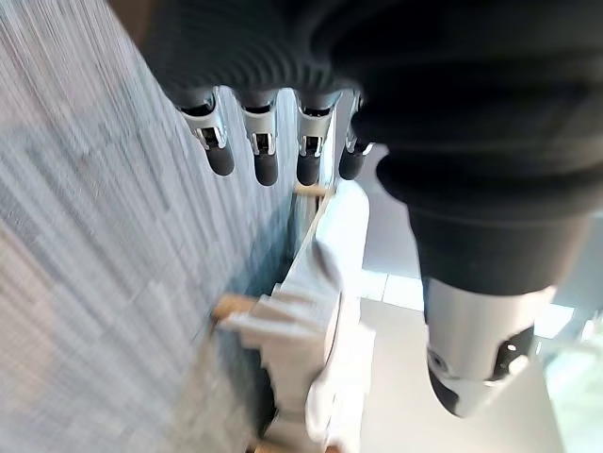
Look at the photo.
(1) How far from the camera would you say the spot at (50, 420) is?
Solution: It's roughly 71.2 centimetres from the lens.
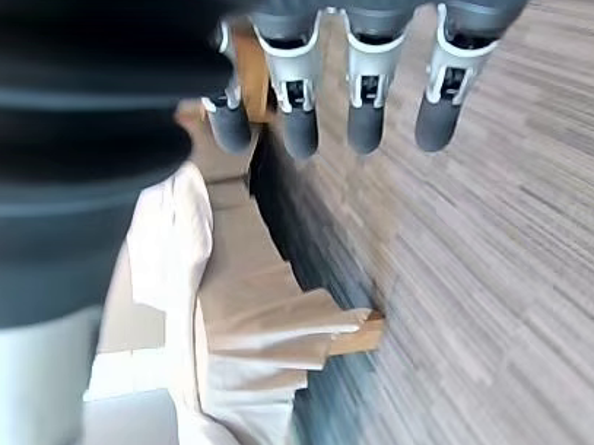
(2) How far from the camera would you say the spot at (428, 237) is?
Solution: It's roughly 112.6 centimetres from the lens.
